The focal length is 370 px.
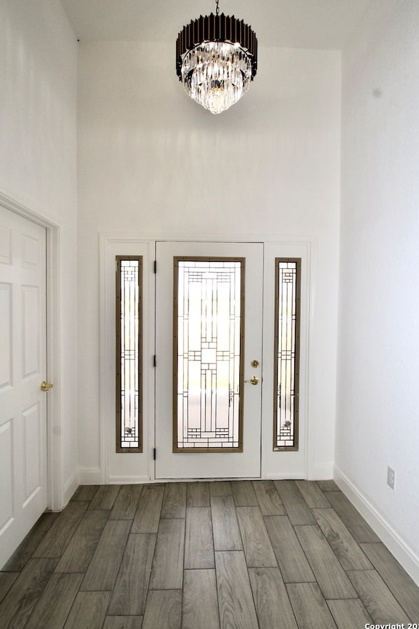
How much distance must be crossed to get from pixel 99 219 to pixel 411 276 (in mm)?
2327

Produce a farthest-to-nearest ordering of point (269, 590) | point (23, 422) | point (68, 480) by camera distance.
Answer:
point (68, 480)
point (23, 422)
point (269, 590)

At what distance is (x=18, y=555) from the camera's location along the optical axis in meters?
2.19

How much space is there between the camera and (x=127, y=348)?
3055 mm

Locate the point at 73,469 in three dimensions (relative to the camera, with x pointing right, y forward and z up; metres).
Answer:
(-1.09, 2.96, -1.24)

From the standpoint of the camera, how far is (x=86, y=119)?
2.97 metres

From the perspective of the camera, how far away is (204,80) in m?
2.08

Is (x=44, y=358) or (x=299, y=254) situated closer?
(x=44, y=358)

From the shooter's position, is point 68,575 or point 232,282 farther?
point 232,282

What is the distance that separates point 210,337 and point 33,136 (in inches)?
73.1

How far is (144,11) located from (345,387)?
10.6 feet

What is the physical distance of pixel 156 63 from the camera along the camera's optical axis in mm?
2979

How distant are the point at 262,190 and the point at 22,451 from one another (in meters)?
2.59

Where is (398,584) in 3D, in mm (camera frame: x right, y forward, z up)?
(1020, 1988, -1455)

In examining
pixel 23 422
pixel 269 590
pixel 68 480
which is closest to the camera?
pixel 269 590

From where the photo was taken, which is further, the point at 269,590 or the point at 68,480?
the point at 68,480

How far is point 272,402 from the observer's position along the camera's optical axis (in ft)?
10.2

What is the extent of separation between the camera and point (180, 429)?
10.1 ft

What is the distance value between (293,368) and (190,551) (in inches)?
61.4

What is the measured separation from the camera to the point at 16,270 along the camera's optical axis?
2169 millimetres

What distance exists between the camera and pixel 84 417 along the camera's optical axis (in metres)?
3.06

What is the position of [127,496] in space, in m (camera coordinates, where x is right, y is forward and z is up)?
(-0.64, 2.89, -1.42)

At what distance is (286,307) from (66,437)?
203 centimetres
